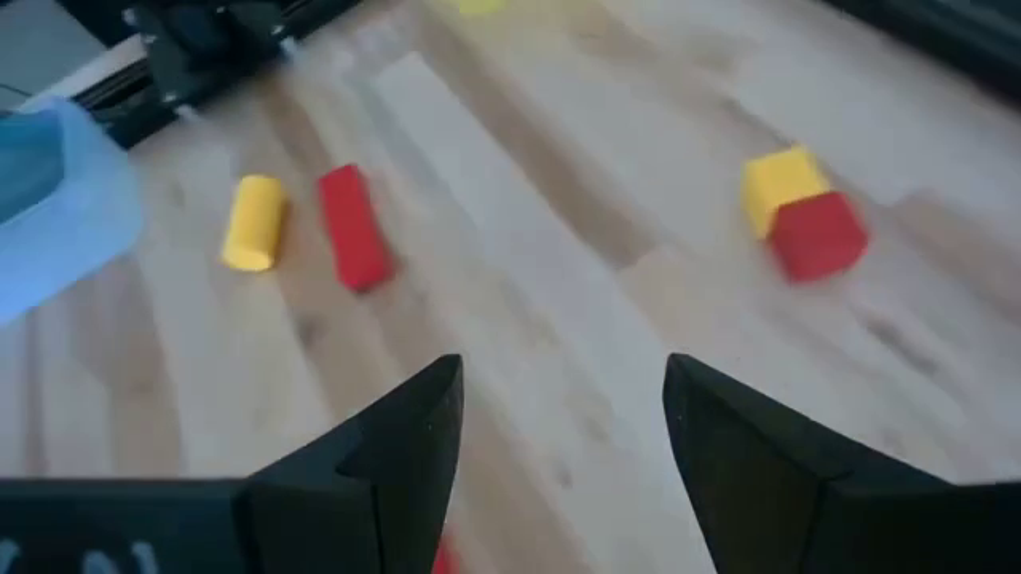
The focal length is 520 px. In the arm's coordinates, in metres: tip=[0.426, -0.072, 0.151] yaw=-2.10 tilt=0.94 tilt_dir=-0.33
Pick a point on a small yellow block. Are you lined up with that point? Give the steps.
Small yellow block: at (785, 177)
Where the gripper would land if lowered vertically: (627, 500)
Gap right in the image ≈ 0.100 m
Gap up in the image ≈ 0.144 m
Image right, in the arm's axes = (cos(yaw), sin(yaw)) = (cos(-2.10), sin(-2.10)) = (-0.505, -0.863)
Image up, in the arm's axes = (-sin(yaw), cos(yaw)) = (0.863, -0.505)
Move = gap right × image right + gap up × image up = 0.100 × (-0.505, -0.863) + 0.144 × (0.863, -0.505) = (0.074, -0.159) m
Goal = tip + move = (0.426, -0.072) + (0.074, -0.159) = (0.500, -0.231) m
Length of the move = √(0.074² + (-0.159)²) = 0.175 m
Lined up (within 0.02 m)? 0.175 ≥ 0.02, so no
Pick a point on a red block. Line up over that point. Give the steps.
Red block: at (817, 238)
Where the gripper would land if lowered vertically: (627, 500)
Gap right in the image ≈ 0.105 m
Gap up in the image ≈ 0.106 m
Image right, in the arm's axes = (cos(yaw), sin(yaw)) = (cos(-2.10), sin(-2.10)) = (-0.505, -0.863)
Image up, in the arm's axes = (-sin(yaw), cos(yaw)) = (0.863, -0.505)
Move = gap right × image right + gap up × image up = 0.105 × (-0.505, -0.863) + 0.106 × (0.863, -0.505) = (0.038, -0.144) m
Goal = tip + move = (0.426, -0.072) + (0.038, -0.144) = (0.464, -0.216) m
Length of the move = √(0.038² + (-0.144)²) = 0.149 m
Already lined up (within 0.02 m)? 0.149 ≥ 0.02, so no
